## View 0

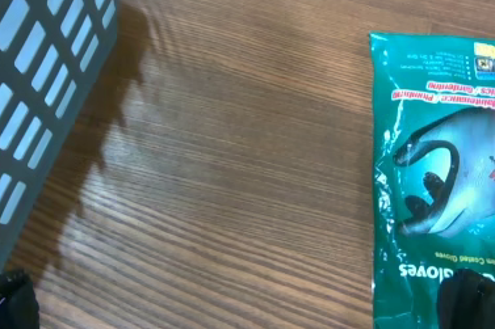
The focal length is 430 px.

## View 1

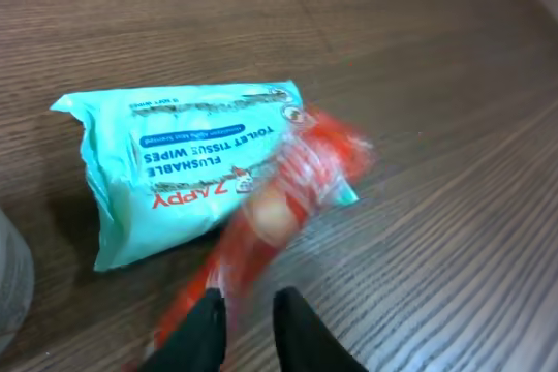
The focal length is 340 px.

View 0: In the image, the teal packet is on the right.
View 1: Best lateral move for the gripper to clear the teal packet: right.
